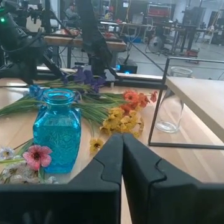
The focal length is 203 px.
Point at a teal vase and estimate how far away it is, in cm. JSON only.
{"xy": [56, 127], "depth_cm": 27.5}
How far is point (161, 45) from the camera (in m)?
3.989
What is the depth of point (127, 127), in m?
0.413
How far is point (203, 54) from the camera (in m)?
3.880
